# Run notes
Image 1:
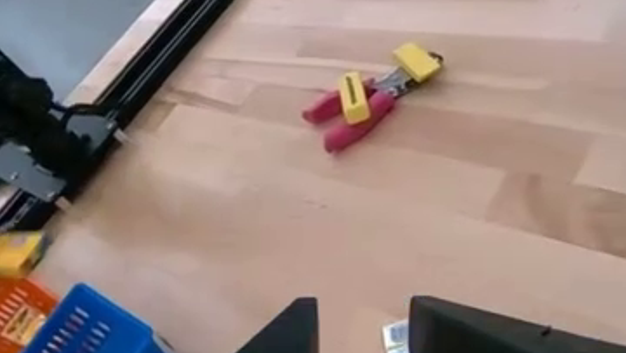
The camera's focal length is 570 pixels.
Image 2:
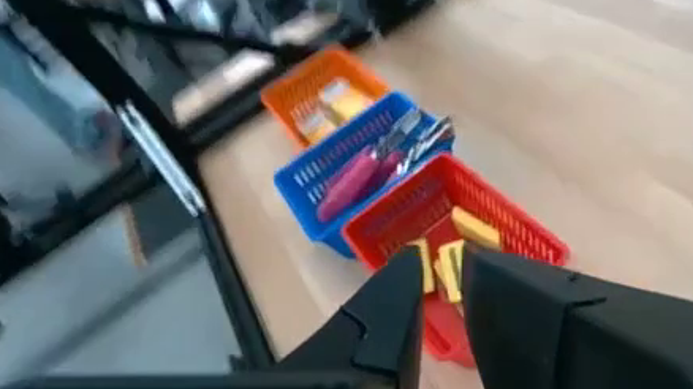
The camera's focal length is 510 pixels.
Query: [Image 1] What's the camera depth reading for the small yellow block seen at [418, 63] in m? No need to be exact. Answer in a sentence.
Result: The camera is 0.52m from the small yellow block seen at [418, 63].
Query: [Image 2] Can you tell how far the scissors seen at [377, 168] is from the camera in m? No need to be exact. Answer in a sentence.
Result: The camera is 0.47m from the scissors seen at [377, 168].
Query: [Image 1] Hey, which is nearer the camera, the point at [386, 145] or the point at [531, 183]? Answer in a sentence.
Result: The point at [531, 183] is closest.
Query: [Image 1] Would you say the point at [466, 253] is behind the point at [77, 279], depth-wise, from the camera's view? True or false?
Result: false
